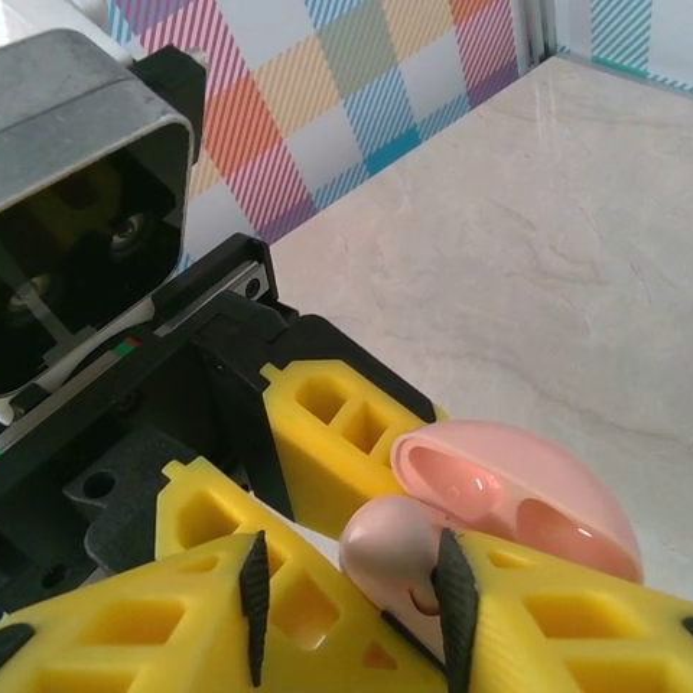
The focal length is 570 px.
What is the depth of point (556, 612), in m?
0.069
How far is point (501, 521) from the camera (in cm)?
10.4
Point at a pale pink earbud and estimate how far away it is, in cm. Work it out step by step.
Position in the image: (389, 558)
Edge pixels: (347, 575), (431, 577)
Size in pixels = sqrt((431 - 347)**2 + (577 - 575)**2) = 84 px
Real size ~ 1.5 cm
Distance = focal length * real size / size in pixels = 570 * 1.5 / 84 = 10.2 cm
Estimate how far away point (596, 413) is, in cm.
42.6
